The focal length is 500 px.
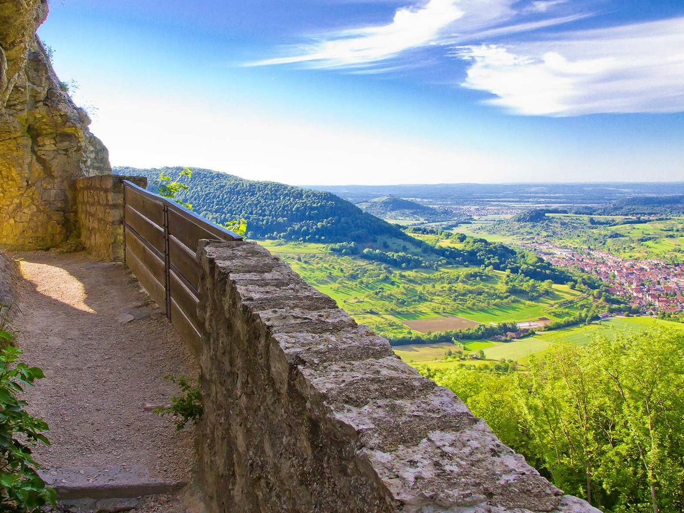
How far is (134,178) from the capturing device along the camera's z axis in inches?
267

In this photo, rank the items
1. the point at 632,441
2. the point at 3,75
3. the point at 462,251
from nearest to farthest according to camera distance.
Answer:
1. the point at 3,75
2. the point at 632,441
3. the point at 462,251

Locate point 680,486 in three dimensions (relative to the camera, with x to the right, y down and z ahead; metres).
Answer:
(11.01, 7.49, 16.80)

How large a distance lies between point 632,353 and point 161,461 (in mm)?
19672

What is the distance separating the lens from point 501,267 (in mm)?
70702

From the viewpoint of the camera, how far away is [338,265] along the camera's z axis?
5891cm

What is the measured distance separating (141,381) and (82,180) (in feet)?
19.5

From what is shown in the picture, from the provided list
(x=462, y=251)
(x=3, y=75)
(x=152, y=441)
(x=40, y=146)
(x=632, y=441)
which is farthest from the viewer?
(x=462, y=251)

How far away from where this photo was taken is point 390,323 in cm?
4885

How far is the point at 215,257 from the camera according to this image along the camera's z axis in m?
2.90

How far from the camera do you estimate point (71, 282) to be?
6535mm

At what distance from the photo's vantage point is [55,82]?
9.34 meters

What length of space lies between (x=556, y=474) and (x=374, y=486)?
20.0 m

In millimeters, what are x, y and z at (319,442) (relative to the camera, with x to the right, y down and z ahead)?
(-69, 560, 1528)

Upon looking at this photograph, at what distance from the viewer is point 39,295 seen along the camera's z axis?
5.79 m

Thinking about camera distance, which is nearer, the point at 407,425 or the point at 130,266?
the point at 407,425

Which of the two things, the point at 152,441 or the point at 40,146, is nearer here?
the point at 152,441

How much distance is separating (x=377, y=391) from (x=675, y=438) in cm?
2124

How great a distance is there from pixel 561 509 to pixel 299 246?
5229 cm

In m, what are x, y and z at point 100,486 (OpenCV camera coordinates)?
(-1.32, 1.26, 2.76)

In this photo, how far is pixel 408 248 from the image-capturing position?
2722 inches

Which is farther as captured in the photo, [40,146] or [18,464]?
[40,146]

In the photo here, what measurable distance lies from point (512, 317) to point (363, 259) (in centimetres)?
1860
